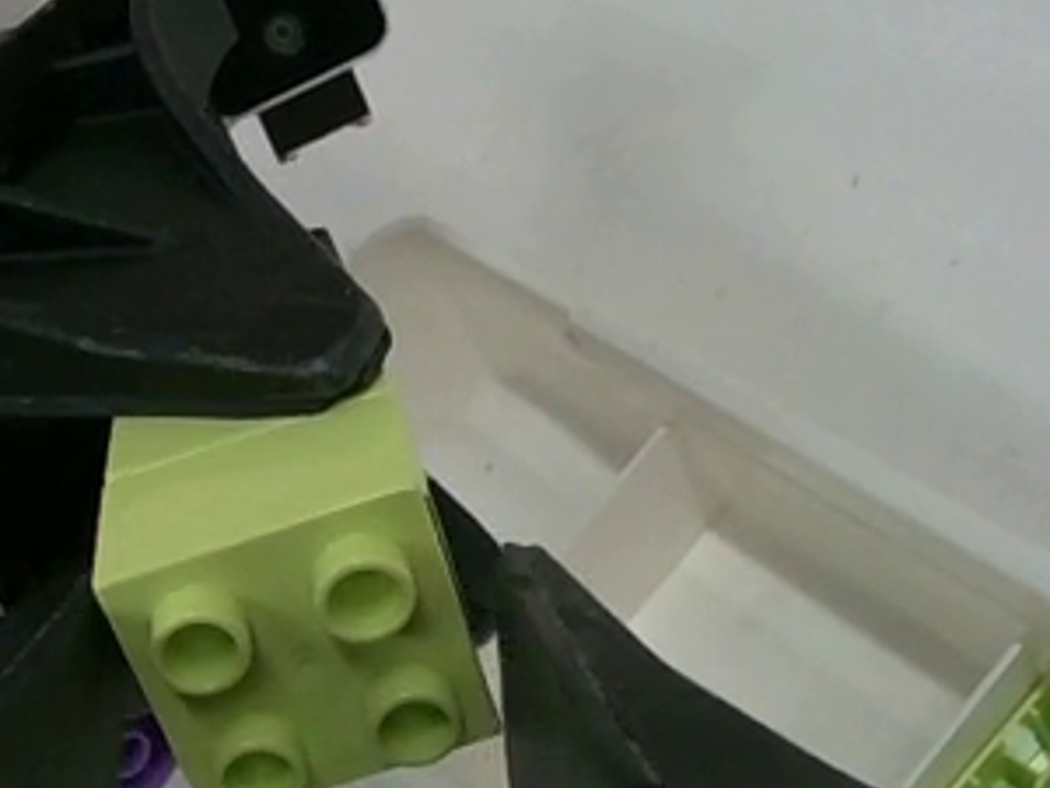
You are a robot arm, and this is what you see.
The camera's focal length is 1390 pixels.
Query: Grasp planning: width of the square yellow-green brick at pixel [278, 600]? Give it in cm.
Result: Approx. 3.2 centimetres.
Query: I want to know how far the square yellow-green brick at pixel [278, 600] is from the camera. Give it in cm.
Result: Approx. 13.3 centimetres.
